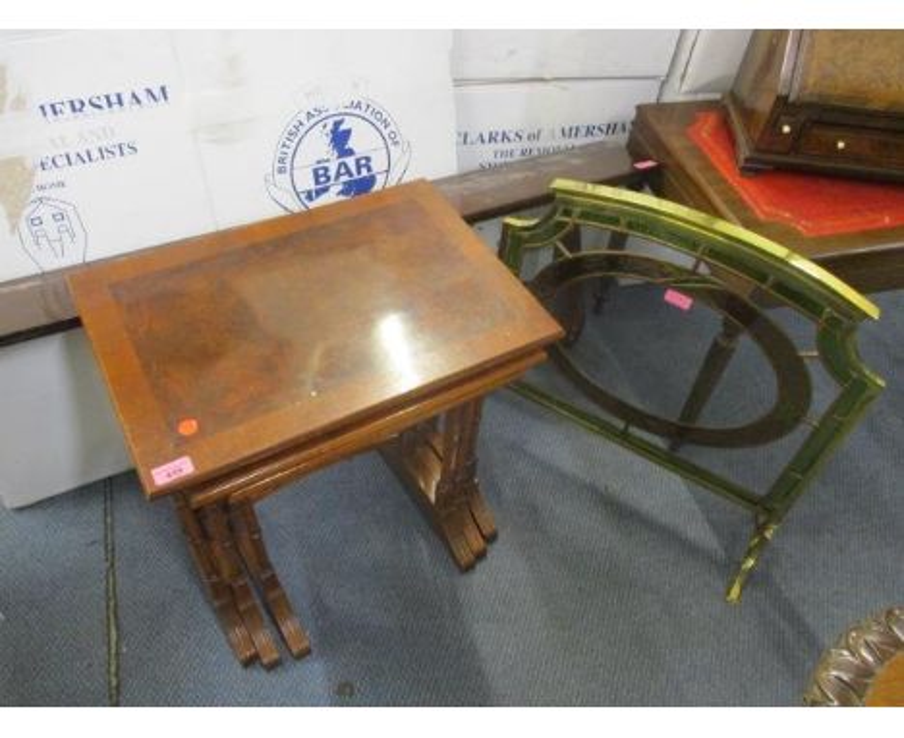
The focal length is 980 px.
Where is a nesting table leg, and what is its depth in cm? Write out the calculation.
Pixel: (447, 480)
Edges: (429, 424), (474, 565)
Apparent size = sqrt((474 - 429)^2 + (565 - 424)^2) = 148 px
Real size: about 25.5 cm
Distance from the camera = focal length * real size / apparent size = 980 * 25.5 / 148 = 168.9 cm
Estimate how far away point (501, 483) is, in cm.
182.8
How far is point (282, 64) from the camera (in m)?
1.445
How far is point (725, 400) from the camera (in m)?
1.967
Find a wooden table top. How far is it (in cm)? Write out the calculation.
Pixel: (298, 329)
Edges: (105, 375), (514, 279)
Apparent size = sqrt((514 - 105)^2 + (375 - 279)^2) = 420 px
Real size: about 55.0 cm
Distance from the camera = focal length * real size / apparent size = 980 * 55.0 / 420 = 128.3 cm
